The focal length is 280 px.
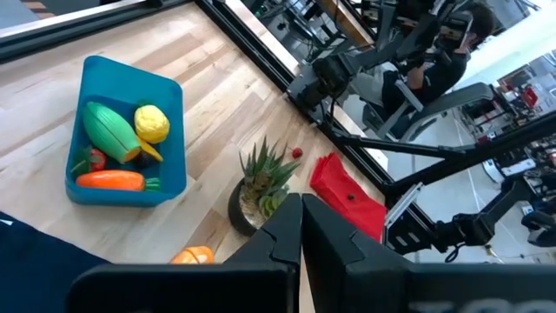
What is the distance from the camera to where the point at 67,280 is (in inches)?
11.30

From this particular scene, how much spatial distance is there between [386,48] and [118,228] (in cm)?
57.2

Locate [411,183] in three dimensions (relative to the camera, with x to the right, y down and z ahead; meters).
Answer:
(0.364, 0.067, 0.777)

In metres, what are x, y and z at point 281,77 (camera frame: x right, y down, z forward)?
(0.005, -0.211, 0.735)

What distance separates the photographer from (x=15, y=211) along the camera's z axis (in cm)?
29.1

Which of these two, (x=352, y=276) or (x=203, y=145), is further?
(x=203, y=145)

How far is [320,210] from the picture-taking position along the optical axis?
8.8cm

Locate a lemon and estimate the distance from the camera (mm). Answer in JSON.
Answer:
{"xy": [151, 123], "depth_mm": 389}

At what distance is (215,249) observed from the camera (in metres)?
0.415

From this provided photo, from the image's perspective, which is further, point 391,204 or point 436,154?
point 391,204

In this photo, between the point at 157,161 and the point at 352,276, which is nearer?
the point at 352,276

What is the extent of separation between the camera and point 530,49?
346.5 centimetres

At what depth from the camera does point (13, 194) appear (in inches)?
11.66

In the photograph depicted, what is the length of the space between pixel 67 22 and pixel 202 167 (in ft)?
0.963

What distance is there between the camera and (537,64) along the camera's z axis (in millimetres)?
3801

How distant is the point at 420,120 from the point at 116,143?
2.052 metres

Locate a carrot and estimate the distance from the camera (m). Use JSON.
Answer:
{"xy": [111, 181], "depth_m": 0.330}

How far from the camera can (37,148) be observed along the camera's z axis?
1.078ft

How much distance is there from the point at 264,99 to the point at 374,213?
39.5cm
